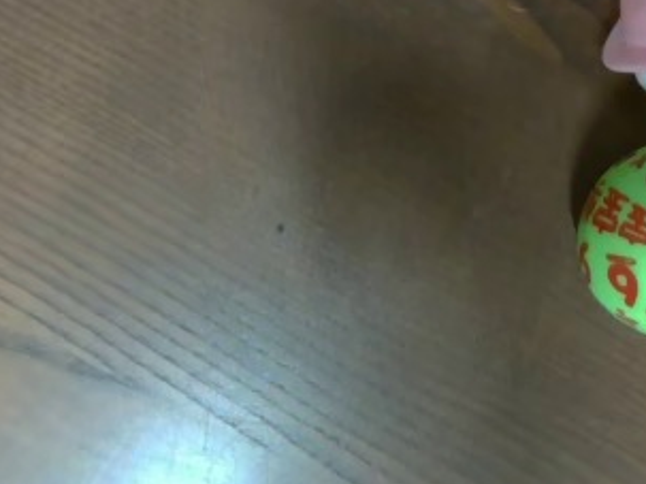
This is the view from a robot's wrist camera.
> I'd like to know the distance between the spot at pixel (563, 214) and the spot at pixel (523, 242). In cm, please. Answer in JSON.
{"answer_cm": 1.8}
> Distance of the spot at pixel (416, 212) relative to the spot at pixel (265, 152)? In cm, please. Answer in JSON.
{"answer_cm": 6.0}
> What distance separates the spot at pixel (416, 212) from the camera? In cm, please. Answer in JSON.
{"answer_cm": 26.0}
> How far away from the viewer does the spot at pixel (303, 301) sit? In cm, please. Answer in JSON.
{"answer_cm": 26.0}
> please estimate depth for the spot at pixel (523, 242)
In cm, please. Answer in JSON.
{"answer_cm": 25.9}
